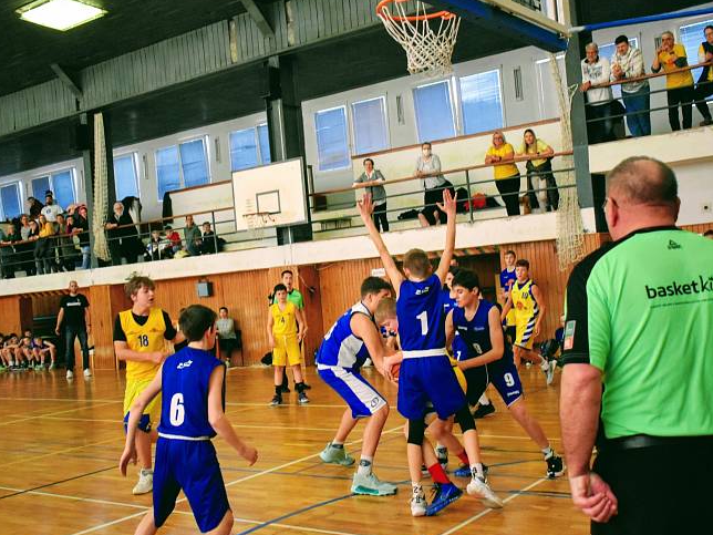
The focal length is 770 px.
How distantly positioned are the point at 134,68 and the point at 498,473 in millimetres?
16145

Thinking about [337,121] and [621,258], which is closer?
[621,258]

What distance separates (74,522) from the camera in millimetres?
5937

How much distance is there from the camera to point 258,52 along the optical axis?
56.7 feet

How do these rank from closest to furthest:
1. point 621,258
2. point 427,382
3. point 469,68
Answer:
point 621,258, point 427,382, point 469,68

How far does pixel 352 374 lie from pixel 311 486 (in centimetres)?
99

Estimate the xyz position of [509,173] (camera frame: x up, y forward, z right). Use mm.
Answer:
(1830, 15073, 2980)

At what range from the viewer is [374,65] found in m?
19.5

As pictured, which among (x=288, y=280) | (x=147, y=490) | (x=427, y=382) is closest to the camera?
(x=427, y=382)

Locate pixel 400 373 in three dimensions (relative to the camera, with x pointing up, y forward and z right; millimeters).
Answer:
(-763, 5566, 314)

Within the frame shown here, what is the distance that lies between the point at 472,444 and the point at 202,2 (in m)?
13.8

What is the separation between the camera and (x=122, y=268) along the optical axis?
20.0 meters

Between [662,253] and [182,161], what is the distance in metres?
24.8

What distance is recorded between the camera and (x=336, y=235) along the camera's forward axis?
18.8m

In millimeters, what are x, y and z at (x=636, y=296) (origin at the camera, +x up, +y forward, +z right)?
(-84, 2283, 820)

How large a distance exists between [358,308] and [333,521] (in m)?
1.56

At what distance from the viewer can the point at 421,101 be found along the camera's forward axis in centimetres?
2090

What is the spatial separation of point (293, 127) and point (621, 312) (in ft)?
51.0

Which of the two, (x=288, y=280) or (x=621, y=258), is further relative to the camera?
(x=288, y=280)

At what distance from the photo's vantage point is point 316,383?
1394 cm

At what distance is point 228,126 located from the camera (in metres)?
24.7

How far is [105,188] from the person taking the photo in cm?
2006

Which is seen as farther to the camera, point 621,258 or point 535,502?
point 535,502
